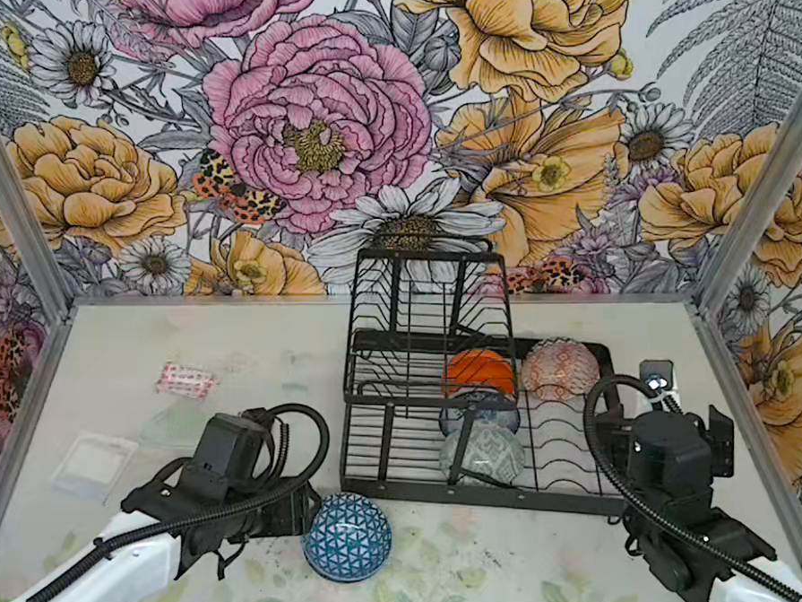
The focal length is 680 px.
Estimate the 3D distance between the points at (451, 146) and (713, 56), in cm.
37.6
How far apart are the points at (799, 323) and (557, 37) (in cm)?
56.9
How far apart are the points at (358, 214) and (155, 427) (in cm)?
47.8
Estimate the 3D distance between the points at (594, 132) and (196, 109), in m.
0.594
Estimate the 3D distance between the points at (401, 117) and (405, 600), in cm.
68.4
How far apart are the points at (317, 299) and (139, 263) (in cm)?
32.6
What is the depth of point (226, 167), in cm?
107.1
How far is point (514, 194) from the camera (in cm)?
111.0
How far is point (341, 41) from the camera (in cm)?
92.5
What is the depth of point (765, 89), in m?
0.976
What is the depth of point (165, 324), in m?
1.213
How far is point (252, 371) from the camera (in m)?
1.142
